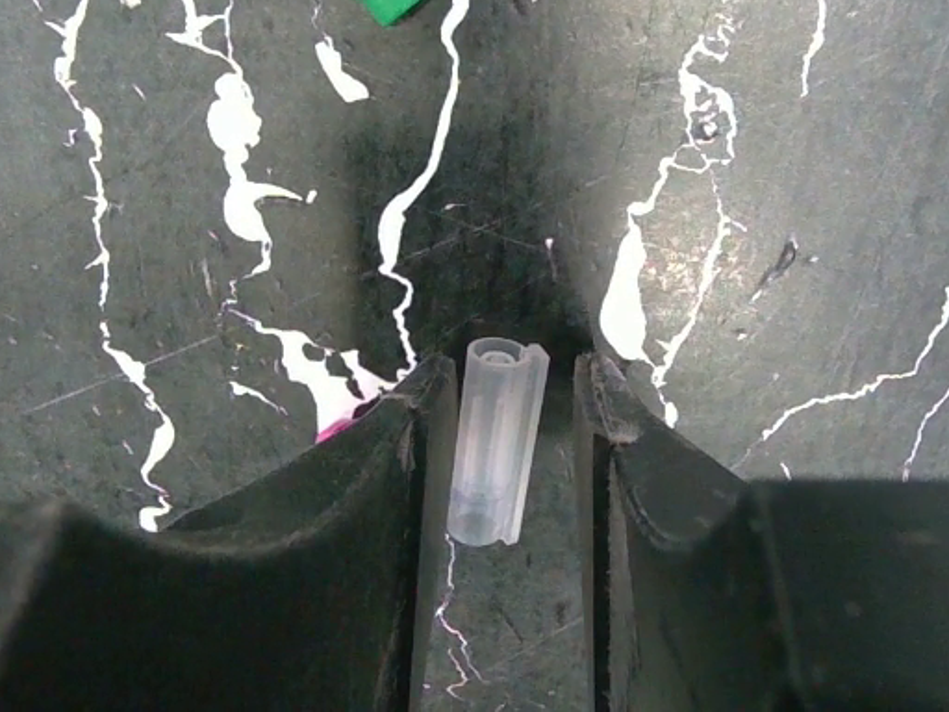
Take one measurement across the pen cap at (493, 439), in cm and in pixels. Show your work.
Physical size ≈ 4.2 cm
Endpoints: (475, 546), (511, 341)
Size in the image = √((511 − 475)² + (546 − 341)²) = 208 px
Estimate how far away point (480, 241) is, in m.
0.143
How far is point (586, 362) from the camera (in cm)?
14.4
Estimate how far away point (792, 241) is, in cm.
14.7
